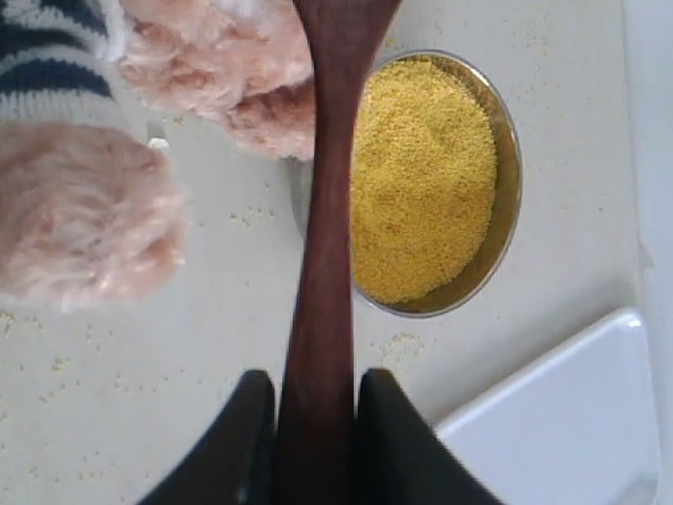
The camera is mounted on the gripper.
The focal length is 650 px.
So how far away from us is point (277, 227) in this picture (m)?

0.368 metres

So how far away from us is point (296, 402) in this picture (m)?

0.100 metres

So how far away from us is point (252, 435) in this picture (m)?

0.091 metres

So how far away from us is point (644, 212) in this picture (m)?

0.561 metres

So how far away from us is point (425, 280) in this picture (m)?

0.375 metres

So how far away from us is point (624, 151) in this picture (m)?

0.544 metres

